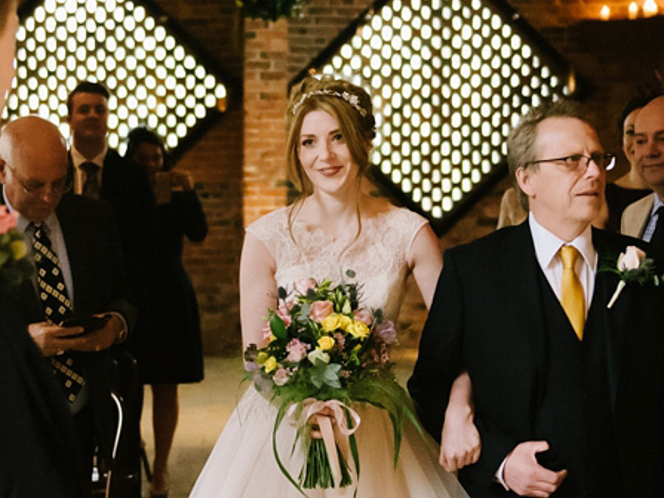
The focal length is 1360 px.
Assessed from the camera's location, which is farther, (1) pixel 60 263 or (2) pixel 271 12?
(2) pixel 271 12

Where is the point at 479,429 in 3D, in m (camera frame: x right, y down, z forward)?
(0.31, 0.38, 2.89)

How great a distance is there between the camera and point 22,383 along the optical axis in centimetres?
149

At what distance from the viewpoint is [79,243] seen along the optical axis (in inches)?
160

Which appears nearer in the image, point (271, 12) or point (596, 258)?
point (596, 258)

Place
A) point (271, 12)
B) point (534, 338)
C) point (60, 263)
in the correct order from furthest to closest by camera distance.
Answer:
point (271, 12) > point (60, 263) > point (534, 338)

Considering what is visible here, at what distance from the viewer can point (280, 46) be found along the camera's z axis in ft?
33.8

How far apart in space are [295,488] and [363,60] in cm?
814

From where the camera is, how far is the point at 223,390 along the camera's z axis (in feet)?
30.7

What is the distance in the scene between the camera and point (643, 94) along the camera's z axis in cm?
449

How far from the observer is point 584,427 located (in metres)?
2.78

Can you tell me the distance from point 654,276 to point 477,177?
814cm

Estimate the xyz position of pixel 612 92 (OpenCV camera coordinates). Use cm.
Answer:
(217, -120, 1081)

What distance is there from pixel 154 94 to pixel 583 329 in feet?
26.3

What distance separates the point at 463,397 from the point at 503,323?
198mm

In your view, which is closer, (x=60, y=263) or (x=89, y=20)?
(x=60, y=263)

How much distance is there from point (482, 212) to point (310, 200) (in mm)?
7660

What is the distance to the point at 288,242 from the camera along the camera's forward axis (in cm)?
327

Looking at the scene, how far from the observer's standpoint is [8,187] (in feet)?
12.8

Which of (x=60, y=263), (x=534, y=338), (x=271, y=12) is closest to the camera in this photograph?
(x=534, y=338)

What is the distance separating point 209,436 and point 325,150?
4764mm

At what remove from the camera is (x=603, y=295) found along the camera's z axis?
282cm

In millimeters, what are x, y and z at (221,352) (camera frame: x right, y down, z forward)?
(-892, 831, 10913)
